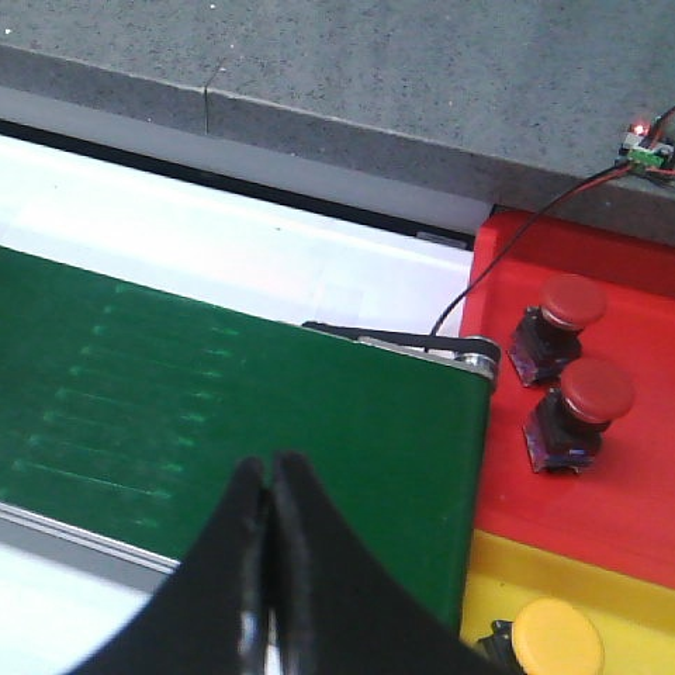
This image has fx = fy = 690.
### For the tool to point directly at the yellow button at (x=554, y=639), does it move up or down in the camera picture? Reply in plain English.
In the camera picture, the jaws need to travel toward the yellow button at (x=554, y=639) by going down.

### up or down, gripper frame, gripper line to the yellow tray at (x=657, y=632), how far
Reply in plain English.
To bring the jaws onto the yellow tray at (x=657, y=632) vertically in the wrist view, the gripper should travel 208 millimetres down.

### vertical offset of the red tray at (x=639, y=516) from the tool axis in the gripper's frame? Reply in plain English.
In gripper coordinates, the vertical delta from the gripper's pointing axis to the red tray at (x=639, y=516) is 176 millimetres down.

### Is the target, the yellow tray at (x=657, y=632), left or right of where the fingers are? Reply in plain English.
To reach the yellow tray at (x=657, y=632), the hand has to go right.

